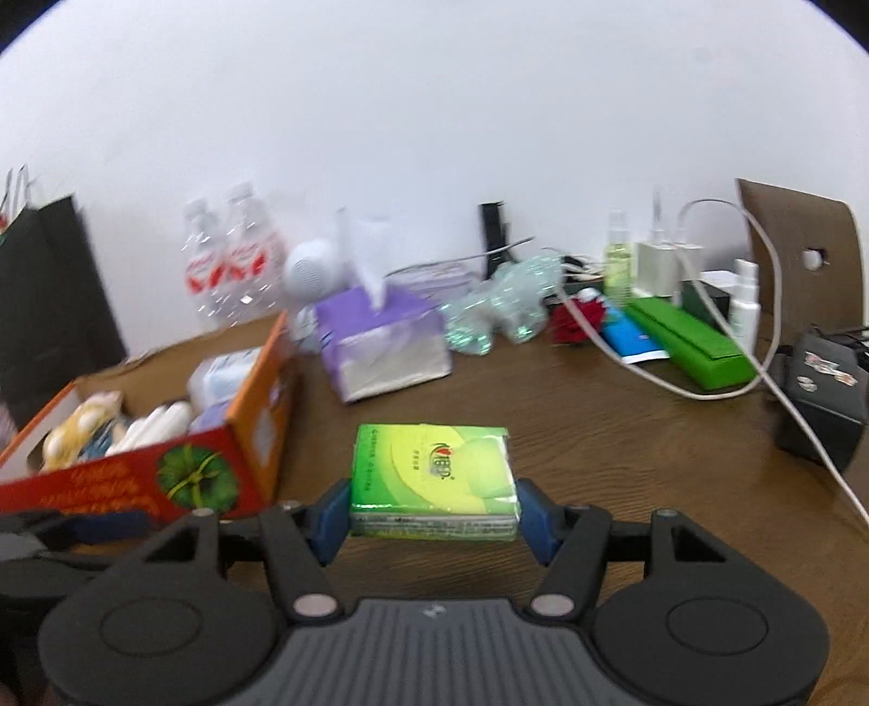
Could you tell me whether the green tissue pack at (x=432, y=478) would fit into a gap 3.9 centimeters wide? Answer in JSON.

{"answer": false}

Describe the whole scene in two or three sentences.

A dark gripper holds a small green and yellow pack above a brown table. Behind it, along a white wall, are an open box of items, clear bottles, a purple tissue pack, crumpled plastic and various small objects. A white cable loops across the right side.

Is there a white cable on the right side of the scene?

Yes, a white cable loops across the right side of the table.

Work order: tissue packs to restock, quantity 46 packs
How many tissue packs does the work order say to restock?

The work order says to restock 46 packs.

From the camera, how far is the brown table at (x=598, y=435) (cm)? Answer in JSON.

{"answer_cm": 25.4}

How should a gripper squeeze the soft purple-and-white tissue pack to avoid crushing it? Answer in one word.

Gently

